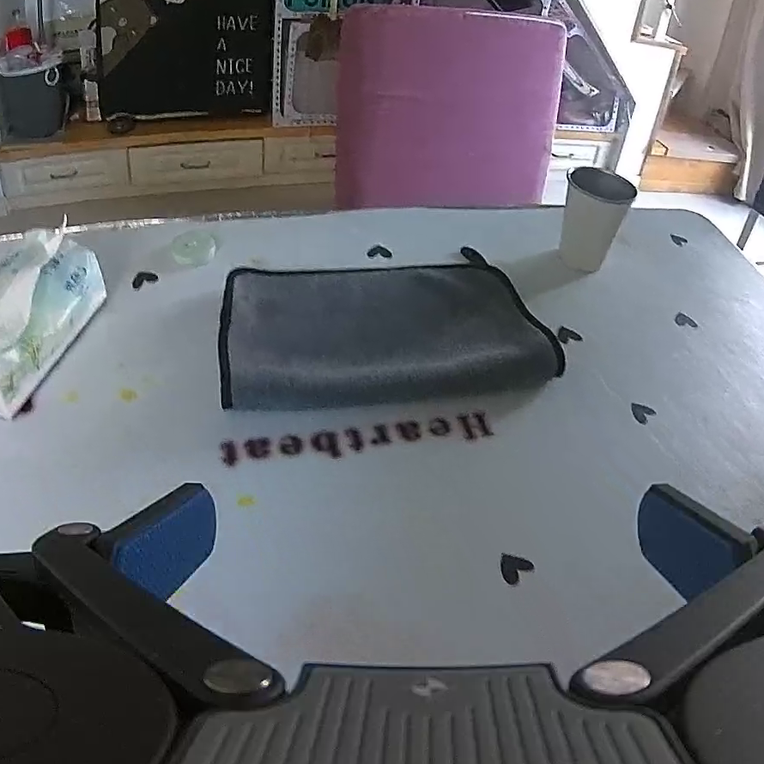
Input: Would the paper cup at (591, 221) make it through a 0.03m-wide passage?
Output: No.
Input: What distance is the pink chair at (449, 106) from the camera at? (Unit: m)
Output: Close to 1.969m.
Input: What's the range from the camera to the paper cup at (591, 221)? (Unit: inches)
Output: Close to 27.1in.
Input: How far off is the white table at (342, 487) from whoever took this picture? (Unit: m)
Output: I'd estimate 0.464m.
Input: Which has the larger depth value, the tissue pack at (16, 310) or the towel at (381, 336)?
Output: The more distant is the towel.
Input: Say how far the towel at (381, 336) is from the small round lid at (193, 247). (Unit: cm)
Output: ~24.5cm
